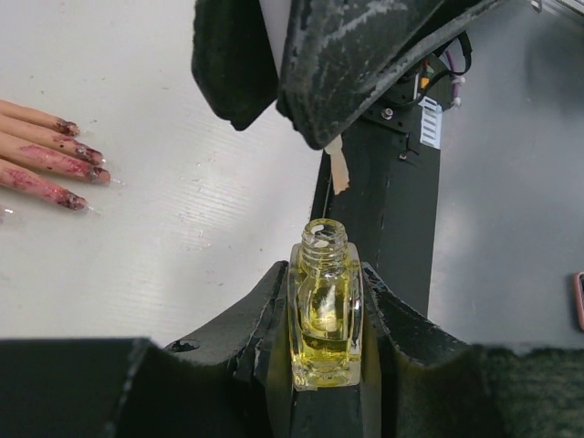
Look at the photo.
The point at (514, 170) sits 20.3 inches from the camera.
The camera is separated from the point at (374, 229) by 16.6 inches.
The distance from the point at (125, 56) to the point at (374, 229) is 11.9 inches.
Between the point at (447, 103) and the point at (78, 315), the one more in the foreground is the point at (78, 315).
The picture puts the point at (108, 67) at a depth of 15.4 inches.
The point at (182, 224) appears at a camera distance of 14.5 inches.
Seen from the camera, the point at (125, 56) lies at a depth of 15.7 inches.
